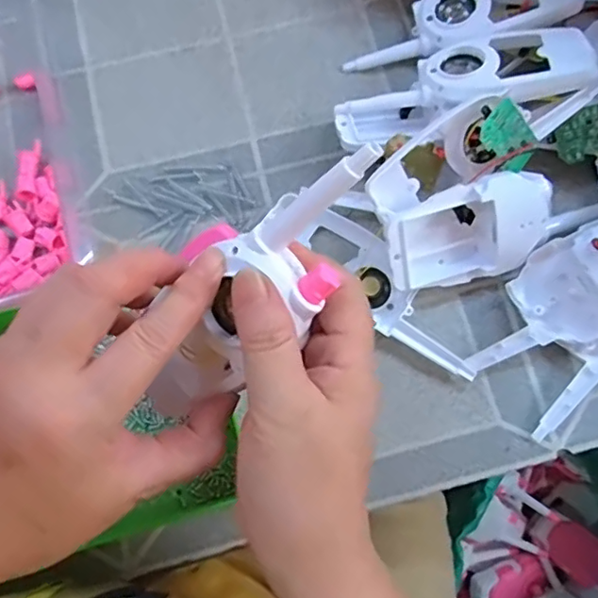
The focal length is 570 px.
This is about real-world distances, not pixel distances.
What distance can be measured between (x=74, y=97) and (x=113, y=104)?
0.029 meters

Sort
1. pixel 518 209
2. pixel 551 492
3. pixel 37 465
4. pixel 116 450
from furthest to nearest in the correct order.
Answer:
pixel 551 492 > pixel 518 209 > pixel 116 450 > pixel 37 465

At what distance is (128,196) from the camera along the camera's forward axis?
1.313ft

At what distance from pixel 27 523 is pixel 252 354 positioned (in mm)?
105

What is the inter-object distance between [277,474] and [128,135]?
0.976 feet

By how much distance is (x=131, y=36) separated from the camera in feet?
1.436

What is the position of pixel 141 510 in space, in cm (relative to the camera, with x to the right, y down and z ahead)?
(-9.4, 12.6, 33.9)

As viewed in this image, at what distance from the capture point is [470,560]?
0.770 metres

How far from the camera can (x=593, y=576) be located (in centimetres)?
74.8

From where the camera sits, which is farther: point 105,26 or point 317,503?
point 105,26

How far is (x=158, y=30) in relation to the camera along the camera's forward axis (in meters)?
0.438

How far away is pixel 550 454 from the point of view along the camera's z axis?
14.19 inches

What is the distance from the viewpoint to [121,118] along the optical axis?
422 millimetres

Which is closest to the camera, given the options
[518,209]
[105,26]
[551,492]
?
[518,209]

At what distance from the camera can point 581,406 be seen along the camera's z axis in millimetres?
368

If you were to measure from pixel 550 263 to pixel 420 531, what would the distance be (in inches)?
9.87

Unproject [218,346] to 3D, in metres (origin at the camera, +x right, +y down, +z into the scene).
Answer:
(-0.035, 0.021, 0.250)

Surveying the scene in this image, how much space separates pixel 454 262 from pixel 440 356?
0.206 feet

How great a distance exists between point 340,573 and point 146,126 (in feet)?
1.088

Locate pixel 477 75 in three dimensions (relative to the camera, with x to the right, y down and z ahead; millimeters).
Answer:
(115, -144, 367)

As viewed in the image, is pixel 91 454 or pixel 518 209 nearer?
pixel 91 454

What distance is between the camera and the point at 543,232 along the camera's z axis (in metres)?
0.364

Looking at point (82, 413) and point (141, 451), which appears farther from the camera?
point (141, 451)
